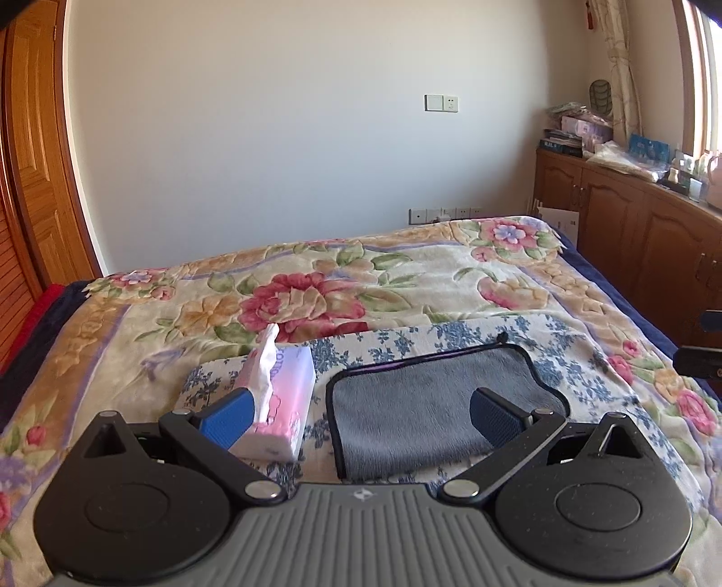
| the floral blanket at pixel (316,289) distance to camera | 735 mm |
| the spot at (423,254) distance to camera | 833 mm |
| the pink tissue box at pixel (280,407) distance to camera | 358 mm |
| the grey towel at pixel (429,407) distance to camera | 408 mm |
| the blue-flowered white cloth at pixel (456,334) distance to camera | 541 mm |
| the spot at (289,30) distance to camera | 1074 mm |
